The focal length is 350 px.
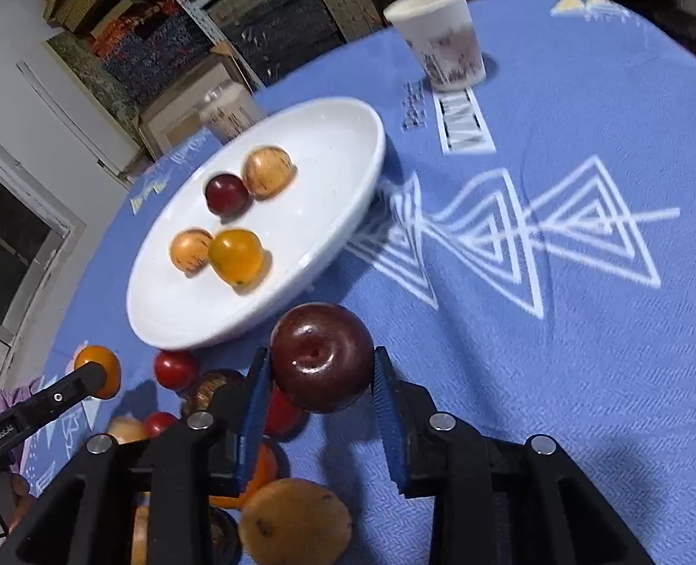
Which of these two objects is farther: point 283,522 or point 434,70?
point 434,70

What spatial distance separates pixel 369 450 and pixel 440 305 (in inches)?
2.86

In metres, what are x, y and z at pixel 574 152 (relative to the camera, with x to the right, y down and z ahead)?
(0.138, -0.076, 0.163)

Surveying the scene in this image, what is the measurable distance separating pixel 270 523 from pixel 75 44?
6.421 feet

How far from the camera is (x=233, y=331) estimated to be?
0.18m

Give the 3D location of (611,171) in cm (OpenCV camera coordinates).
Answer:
(14.9, -5.9, 14.4)

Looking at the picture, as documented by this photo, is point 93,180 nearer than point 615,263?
No

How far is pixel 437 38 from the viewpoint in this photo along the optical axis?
0.21 m

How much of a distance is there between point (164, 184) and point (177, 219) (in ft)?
0.79

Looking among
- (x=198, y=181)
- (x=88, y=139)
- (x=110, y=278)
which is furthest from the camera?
(x=88, y=139)

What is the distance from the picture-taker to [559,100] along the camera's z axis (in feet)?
0.62

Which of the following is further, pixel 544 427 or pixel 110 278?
pixel 110 278

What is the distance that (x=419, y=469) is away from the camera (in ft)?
0.22

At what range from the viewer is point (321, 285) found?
20.7cm

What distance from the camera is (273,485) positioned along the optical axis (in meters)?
0.12

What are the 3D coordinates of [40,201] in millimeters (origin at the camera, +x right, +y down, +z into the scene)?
(-1286, -331, 986)

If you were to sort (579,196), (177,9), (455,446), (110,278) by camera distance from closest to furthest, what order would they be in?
(455,446), (579,196), (110,278), (177,9)

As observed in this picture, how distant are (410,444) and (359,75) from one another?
401 millimetres

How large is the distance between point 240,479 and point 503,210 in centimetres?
16.9

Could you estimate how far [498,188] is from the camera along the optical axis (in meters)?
0.18

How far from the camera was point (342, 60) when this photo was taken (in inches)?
16.03

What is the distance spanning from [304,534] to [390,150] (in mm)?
241

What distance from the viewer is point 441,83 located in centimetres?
25.6
